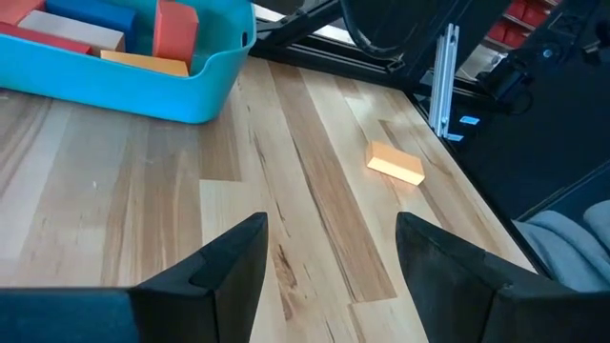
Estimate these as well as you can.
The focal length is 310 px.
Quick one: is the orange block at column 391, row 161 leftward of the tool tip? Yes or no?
No.
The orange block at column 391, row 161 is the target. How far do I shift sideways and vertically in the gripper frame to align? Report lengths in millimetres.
74 to the right, then 39 down
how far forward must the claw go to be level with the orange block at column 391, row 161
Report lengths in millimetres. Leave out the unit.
202
